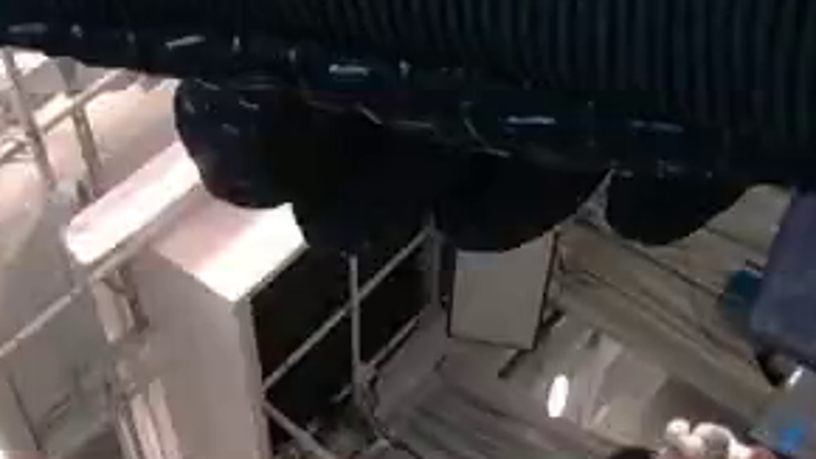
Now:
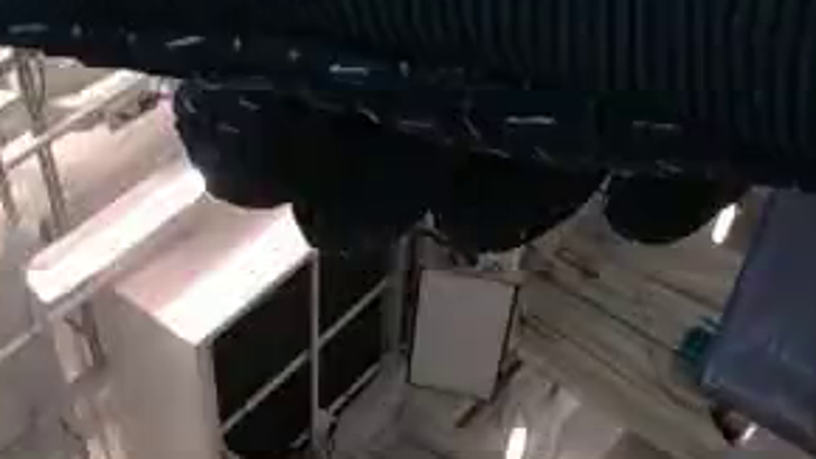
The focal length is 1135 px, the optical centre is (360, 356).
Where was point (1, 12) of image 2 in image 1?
on the gripper
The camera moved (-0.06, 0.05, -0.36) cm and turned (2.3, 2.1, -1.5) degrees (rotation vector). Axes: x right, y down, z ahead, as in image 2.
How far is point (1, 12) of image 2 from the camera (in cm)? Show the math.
In image 1: it moves with the camera, so can't triangulate
Estimated depth ≈ 8.3 cm
